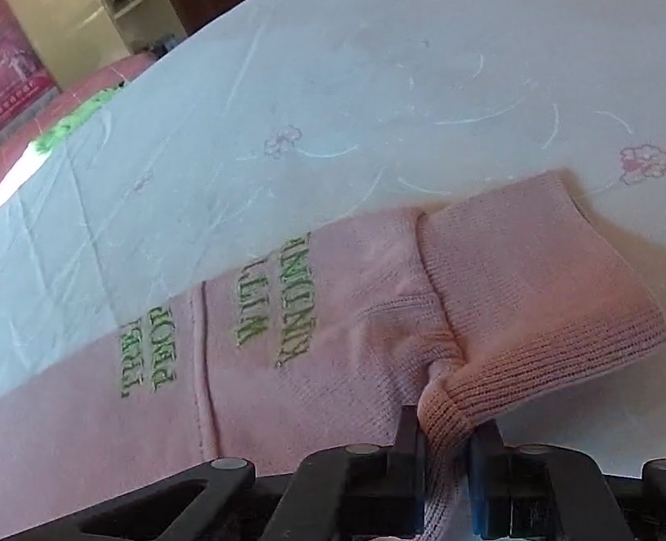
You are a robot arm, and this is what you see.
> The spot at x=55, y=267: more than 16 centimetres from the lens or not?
Yes.
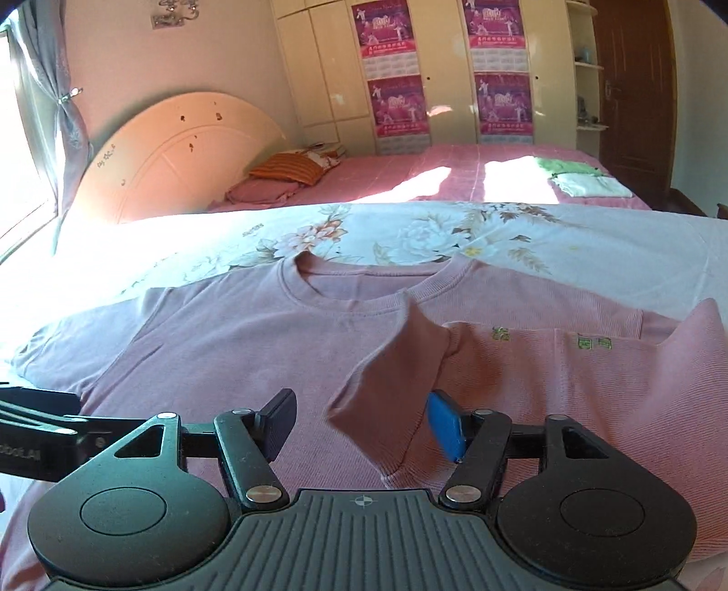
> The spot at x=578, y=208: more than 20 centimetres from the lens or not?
Yes.
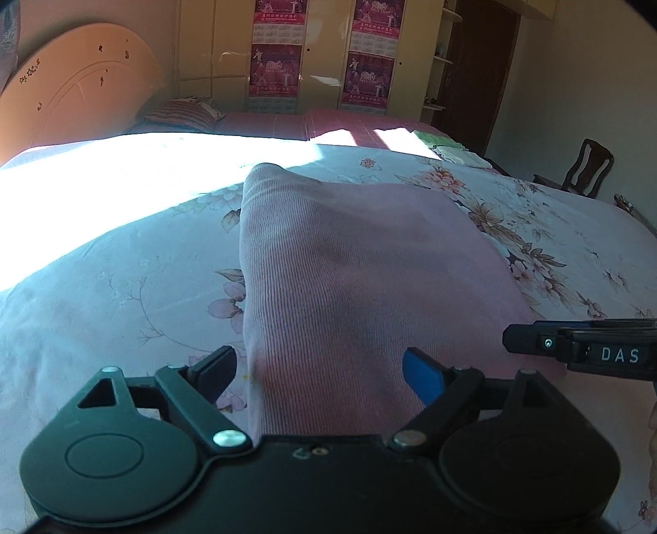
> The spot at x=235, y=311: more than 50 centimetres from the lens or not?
No.
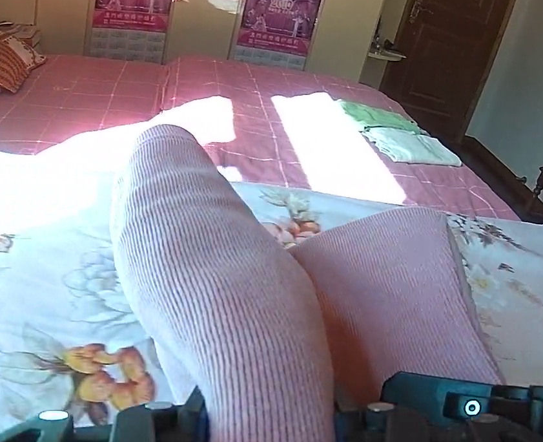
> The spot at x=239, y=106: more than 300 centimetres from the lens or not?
No.
